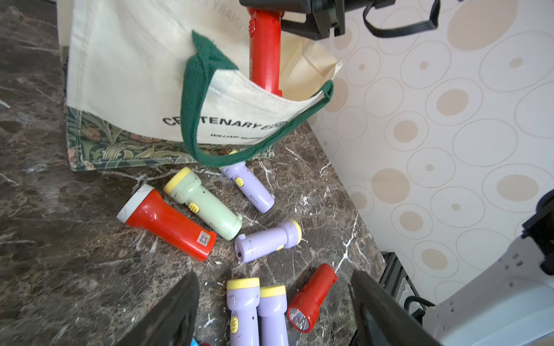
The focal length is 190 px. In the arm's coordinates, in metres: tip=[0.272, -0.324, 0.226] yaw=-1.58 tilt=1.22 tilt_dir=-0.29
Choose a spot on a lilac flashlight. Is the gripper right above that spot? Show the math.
Lilac flashlight: at (254, 245)
Spot straight below the gripper: (167, 312)
Offset right in the picture ~ 0.091 m
Offset up in the picture ~ 0.081 m
Picture right, in the arm's axes = (cos(yaw), sin(yaw)) = (cos(-1.58), sin(-1.58)) = (-0.009, -1.000)
Picture up, in the arm's axes = (-sin(yaw), cos(yaw)) = (1.000, -0.009)
Move = offset right * picture right + offset up * picture up = 0.091 * (-0.009, -1.000) + 0.081 * (1.000, -0.009) = (0.080, -0.092) m
New position = tip + move = (0.272, -0.324) + (0.080, -0.092) = (0.352, -0.416) m
Length of the move = sqrt(0.080**2 + (-0.092)**2) = 0.122 m
Lined up (within 0.02 m)? 0.122 >= 0.02, so no
